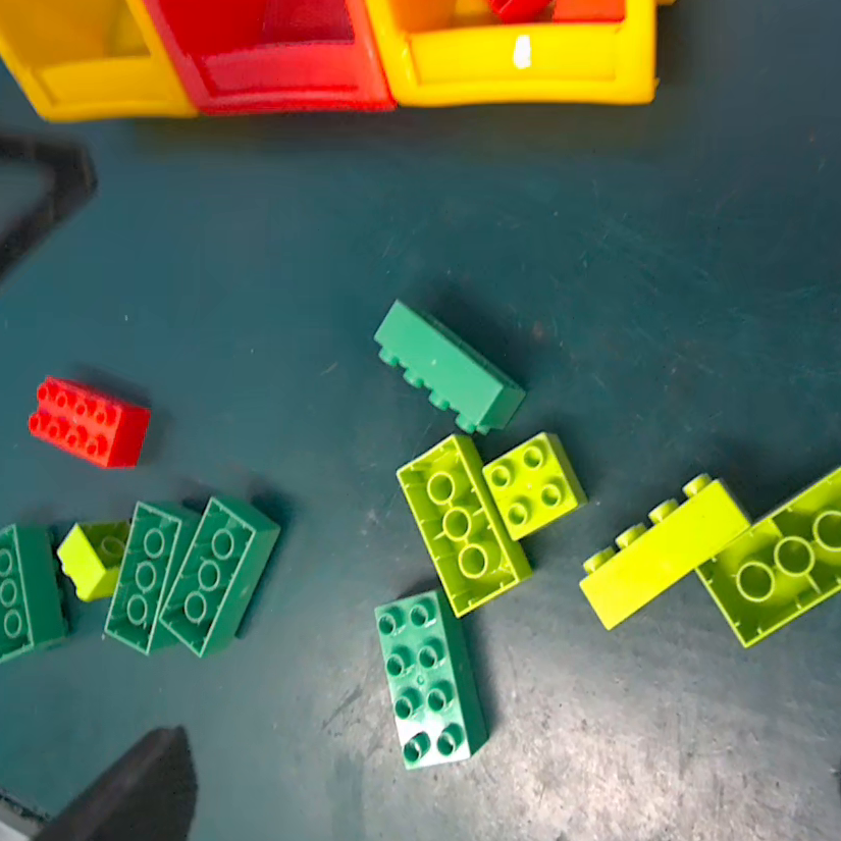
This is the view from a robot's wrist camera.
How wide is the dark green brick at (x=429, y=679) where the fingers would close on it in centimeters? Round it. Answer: 4 cm
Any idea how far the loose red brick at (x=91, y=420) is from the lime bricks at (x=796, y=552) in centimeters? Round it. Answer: 36 cm
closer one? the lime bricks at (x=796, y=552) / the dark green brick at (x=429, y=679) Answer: the lime bricks
